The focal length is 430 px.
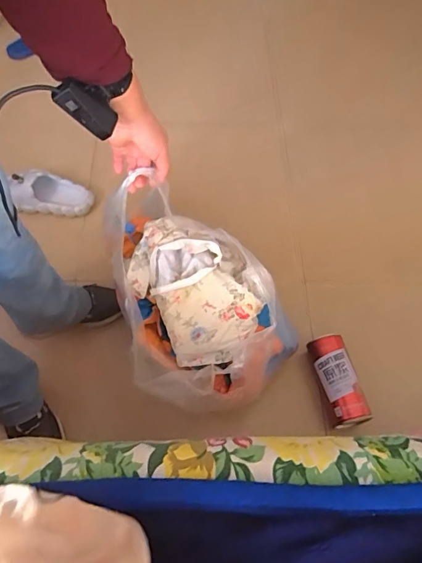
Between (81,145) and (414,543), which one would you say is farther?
(81,145)

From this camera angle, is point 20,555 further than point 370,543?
No

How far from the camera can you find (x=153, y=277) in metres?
0.847

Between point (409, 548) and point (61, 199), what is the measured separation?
3.782 ft

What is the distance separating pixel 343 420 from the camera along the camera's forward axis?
0.911 meters

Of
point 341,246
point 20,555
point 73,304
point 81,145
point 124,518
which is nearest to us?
point 20,555

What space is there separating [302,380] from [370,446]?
22.57 inches

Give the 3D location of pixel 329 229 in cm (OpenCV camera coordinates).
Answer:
(75.2, -32.6, 274.7)

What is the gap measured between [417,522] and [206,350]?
0.490m

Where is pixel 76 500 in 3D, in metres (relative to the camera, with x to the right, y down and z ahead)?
(-0.118, 0.192, 0.382)

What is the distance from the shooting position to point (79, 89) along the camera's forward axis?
46.4 cm

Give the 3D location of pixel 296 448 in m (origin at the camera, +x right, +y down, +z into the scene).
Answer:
(0.092, 0.179, 0.466)

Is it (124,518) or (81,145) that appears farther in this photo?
(81,145)

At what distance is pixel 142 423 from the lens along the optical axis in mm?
1099

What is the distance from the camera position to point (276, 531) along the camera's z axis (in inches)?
15.57

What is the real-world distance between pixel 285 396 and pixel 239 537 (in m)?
0.663

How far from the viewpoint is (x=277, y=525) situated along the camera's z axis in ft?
1.309

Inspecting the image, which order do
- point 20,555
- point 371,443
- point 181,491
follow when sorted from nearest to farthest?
1. point 20,555
2. point 181,491
3. point 371,443

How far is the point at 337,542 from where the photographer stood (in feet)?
1.266

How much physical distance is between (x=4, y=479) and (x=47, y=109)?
1.258m

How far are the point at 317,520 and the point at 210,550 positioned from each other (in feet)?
0.334

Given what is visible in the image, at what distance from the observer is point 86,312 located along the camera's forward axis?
1043mm

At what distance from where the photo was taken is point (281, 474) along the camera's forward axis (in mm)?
442
